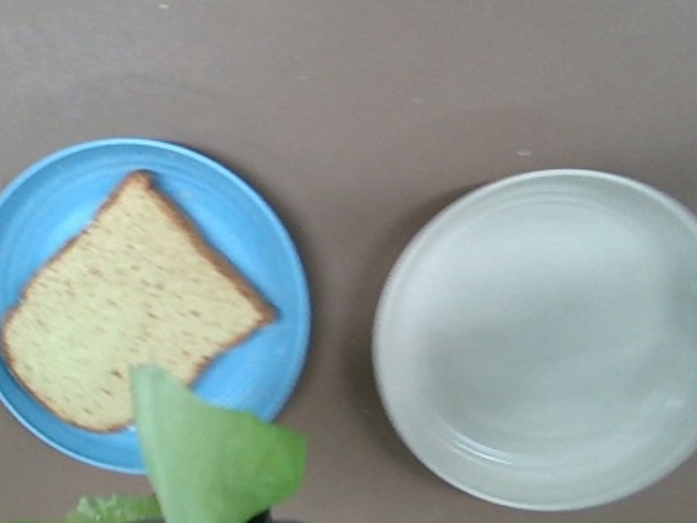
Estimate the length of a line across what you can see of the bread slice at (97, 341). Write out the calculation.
Physical size ≈ 13.9 cm
Edges: (38, 397), (205, 242)
Apparent size = sqrt((205 - 38)^2 + (397 - 242)^2) = 228 px
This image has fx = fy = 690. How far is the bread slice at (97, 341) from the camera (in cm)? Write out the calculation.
Depth = focal length * physical size / apparent size = 690 * 13.9 / 228 = 42.1 cm
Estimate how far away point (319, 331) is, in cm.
41.6
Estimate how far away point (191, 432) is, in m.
0.140
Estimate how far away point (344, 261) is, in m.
0.406
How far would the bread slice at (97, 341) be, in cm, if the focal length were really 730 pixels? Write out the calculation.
Depth = focal length * physical size / apparent size = 730 * 13.9 / 228 = 44.5 cm
